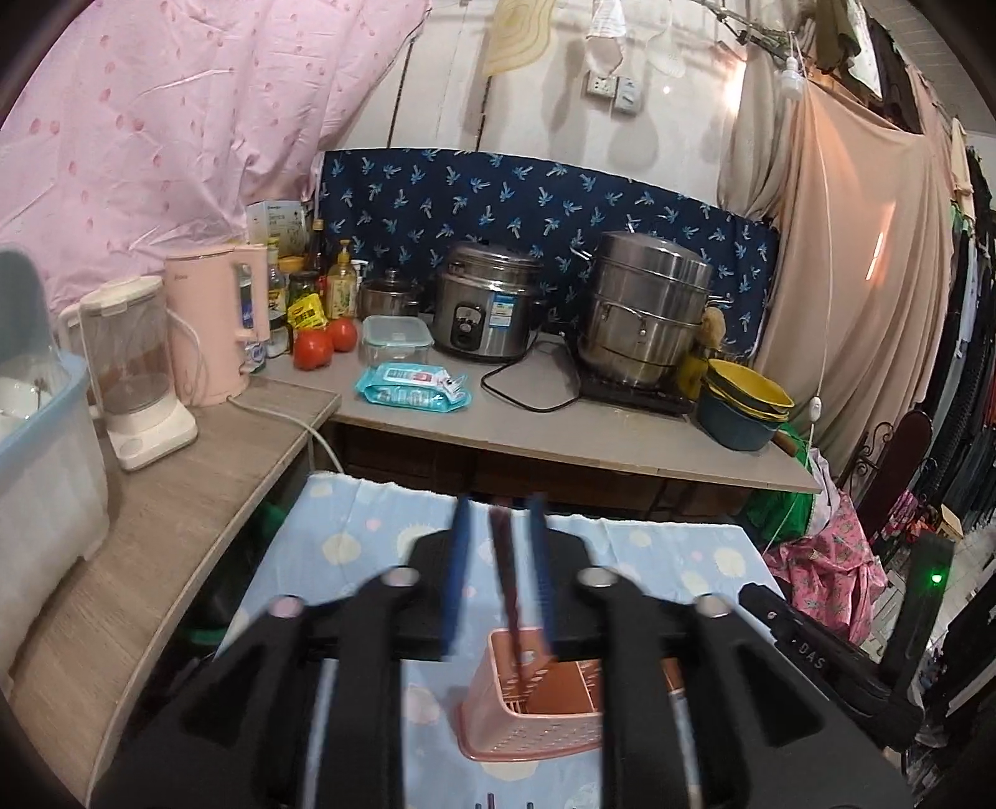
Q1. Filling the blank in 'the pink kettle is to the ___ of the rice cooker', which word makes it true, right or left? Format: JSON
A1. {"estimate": "left"}

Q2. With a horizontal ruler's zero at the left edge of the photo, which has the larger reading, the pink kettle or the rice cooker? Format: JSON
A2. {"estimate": "the rice cooker"}

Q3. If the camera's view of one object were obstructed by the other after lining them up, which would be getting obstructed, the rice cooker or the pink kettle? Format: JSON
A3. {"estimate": "the rice cooker"}

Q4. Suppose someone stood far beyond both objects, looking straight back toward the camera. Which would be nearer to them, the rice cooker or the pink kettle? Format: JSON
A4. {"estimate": "the rice cooker"}

